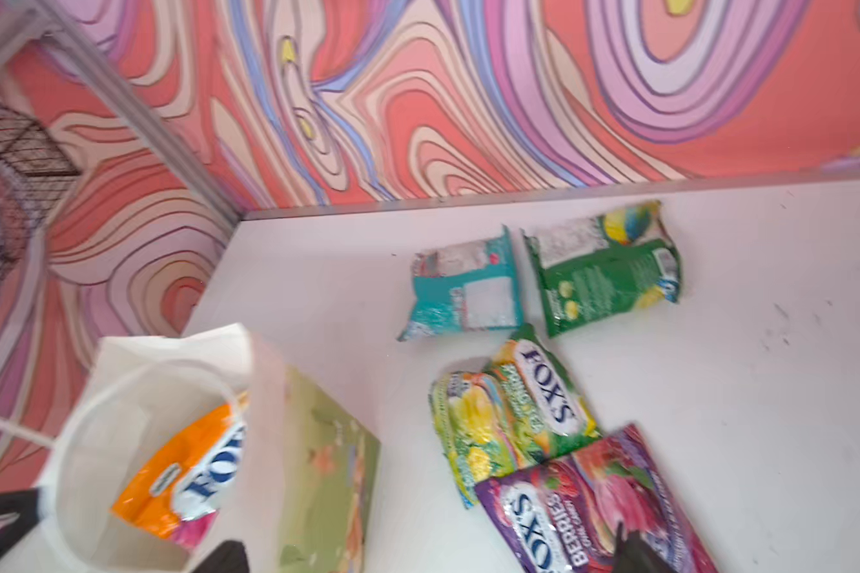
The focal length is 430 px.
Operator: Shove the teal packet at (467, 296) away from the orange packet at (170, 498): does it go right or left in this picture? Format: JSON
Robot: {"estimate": "right"}
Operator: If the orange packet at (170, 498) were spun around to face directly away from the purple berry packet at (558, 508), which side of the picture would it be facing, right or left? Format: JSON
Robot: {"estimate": "left"}
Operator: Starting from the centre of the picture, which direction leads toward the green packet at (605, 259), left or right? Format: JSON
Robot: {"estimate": "right"}
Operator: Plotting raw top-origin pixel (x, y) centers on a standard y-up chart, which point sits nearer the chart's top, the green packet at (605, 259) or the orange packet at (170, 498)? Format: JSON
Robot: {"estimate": "the orange packet"}
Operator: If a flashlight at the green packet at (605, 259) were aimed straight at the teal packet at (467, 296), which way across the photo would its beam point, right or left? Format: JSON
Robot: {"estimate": "left"}
